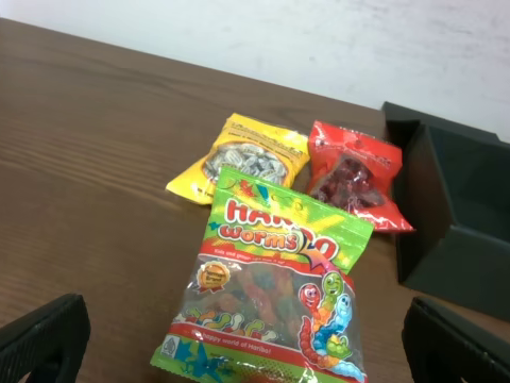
The lateral move that lines the hand up with the yellow packet is 1.6 cm right.
Moving straight along its axis, the tool tip reaches the level of the Haribo bag at (266, 325) after 10.0 cm.
Compared with the jaws, the Haribo bag at (266, 325) is off to the right.
